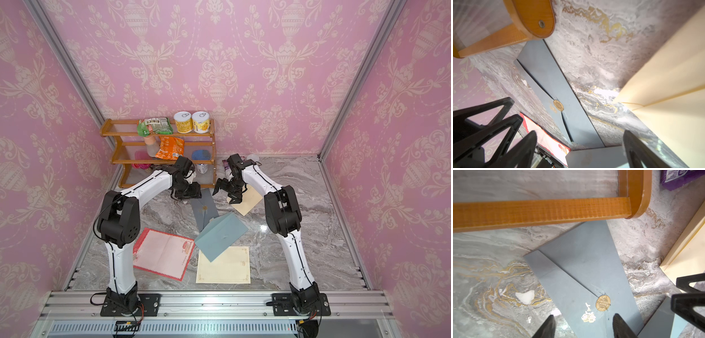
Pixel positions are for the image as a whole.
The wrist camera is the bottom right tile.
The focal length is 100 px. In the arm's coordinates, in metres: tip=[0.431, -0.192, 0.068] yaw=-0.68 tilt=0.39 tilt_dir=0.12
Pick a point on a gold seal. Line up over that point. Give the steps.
Gold seal: at (603, 302)
Going straight down, the gripper lands at: (574, 291)
Offset right in the image ~ 0.046 m
Offset up in the image ~ -0.026 m
Image right, in the arm's axes = (cos(yaw), sin(yaw)) = (cos(-0.68), sin(-0.68)) = (0.778, -0.629)
Image up, in the arm's axes = (-sin(yaw), cos(yaw)) = (0.629, 0.778)
Move = offset right * image right + offset up * image up = 0.046 * (0.778, -0.629) + (-0.026) * (0.629, 0.778) = (0.019, -0.049) m
New position = tip + move = (0.431, -0.192) + (0.019, -0.049) = (0.450, -0.241) m
Length of the move = sqrt(0.019**2 + (-0.049)**2) = 0.053 m
Lined up before moving (within 0.02 m)? 0.053 >= 0.02, so no
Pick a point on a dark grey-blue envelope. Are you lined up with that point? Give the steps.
Dark grey-blue envelope: at (582, 273)
Going straight down, the gripper lands at: (574, 291)
Offset right in the image ~ 0.011 m
Offset up in the image ~ 0.024 m
Image right, in the arm's axes = (cos(yaw), sin(yaw)) = (cos(-0.68), sin(-0.68)) = (0.778, -0.629)
Image up, in the arm's axes = (-sin(yaw), cos(yaw)) = (0.629, 0.778)
Move = offset right * image right + offset up * image up = 0.011 * (0.778, -0.629) + 0.024 * (0.629, 0.778) = (0.024, 0.012) m
New position = tip + move = (0.431, -0.192) + (0.024, 0.012) = (0.455, -0.180) m
Length of the move = sqrt(0.024**2 + 0.012**2) = 0.027 m
Lined up (within 0.02 m)? 0.027 >= 0.02, so no
